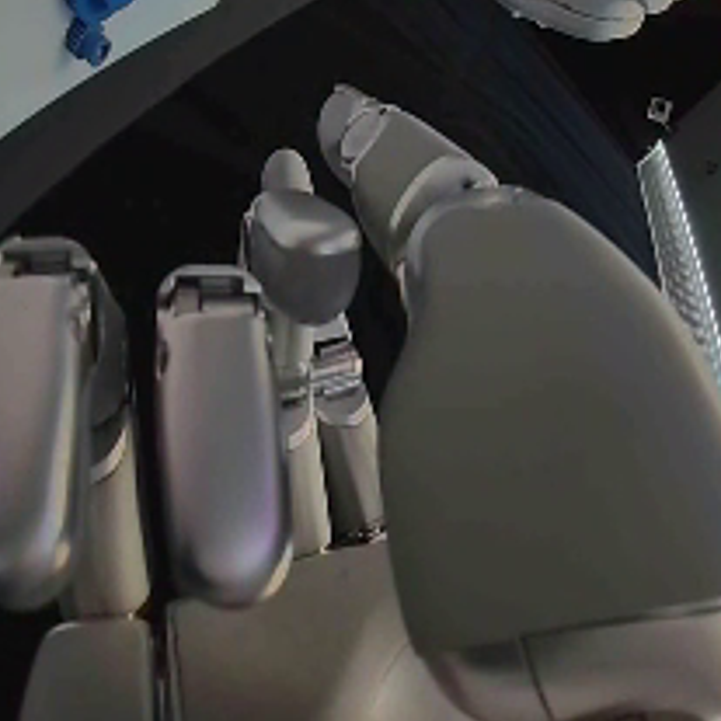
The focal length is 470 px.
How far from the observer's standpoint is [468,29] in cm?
186.9

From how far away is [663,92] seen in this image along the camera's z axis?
238.1cm

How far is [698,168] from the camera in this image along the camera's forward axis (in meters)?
2.114

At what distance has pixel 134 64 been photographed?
0.306 m

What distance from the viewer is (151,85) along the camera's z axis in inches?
13.96

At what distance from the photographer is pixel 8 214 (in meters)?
0.271

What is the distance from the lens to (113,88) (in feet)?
0.994
